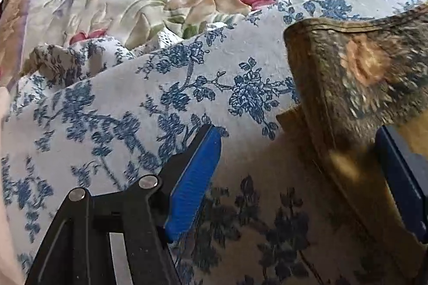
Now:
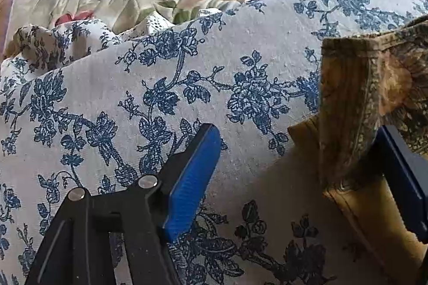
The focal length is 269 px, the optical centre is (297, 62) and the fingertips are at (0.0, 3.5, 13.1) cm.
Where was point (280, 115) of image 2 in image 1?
[271, 108]
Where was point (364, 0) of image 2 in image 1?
[346, 8]
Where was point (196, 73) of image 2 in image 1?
[203, 77]
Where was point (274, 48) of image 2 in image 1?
[266, 54]
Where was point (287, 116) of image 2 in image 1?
[277, 109]
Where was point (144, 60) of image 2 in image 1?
[160, 69]
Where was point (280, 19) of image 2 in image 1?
[272, 30]
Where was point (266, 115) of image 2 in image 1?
[260, 108]
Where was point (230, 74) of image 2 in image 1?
[231, 77]
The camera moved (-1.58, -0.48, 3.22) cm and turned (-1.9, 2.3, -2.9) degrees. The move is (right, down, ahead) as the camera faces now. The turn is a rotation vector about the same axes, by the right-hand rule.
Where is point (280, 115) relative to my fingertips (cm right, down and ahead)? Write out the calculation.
Same point in image 1: (271, 108)
Lens distortion: small
With the camera's turn undone = (271, 108) rotated by (1.9, -2.3, 2.9) degrees = (258, 97)
Shift in x = 258 - 280 = -22 px
Pixels from centre = 258 - 297 = -39 px
Depth = (focal length * move right - pixels from centre * move ahead) / shift = (269 * (-1.58) - (-39) * 3.22) / (-22) = (-425.02 - (-125.58)) / (-22) = -299.44 / (-22) = 13.6 cm
Right of the camera = (x - centre x) * depth / focal length = (280 - 297) * 13.6 / 269 = -0.9 cm
Down from the camera = (y - centre y) * depth / focal length = (115 - 62) * 13.6 / 269 = 2.7 cm
Offset = (right, down, depth) - fingertips = (-0.9, 2.7, 13.6) - (0.0, 3.5, 13.1) = (-0.9, -0.8, 0.5) cm
If I closed now, would that point be between the fingertips? maybe
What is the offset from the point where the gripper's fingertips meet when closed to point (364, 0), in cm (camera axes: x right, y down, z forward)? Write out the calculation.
Same point in image 1: (346, 8)
Lens distortion: small
With the camera's turn undone = (346, 8) rotated by (1.9, -2.3, 2.9) degrees = (338, 1)
Shift in x = 338 - 364 = -26 px
Pixels from centre = 338 - 297 = 41 px
Depth = (focal length * move right - pixels from centre * move ahead) / shift = (269 * (-1.58) - 41 * 3.22) / (-26) = (-425.02 - 132.02) / (-26) = -557.04 / (-26) = 21.4 cm
Right of the camera ≈ 5.6 cm
Down from the camera ≈ -5.2 cm
Offset = (right, down, depth) - fingertips = (5.6, -5.2, 21.4) - (0.0, 3.5, 13.1) = (5.6, -8.7, 8.3) cm
If I closed now, would that point be between the fingertips? no
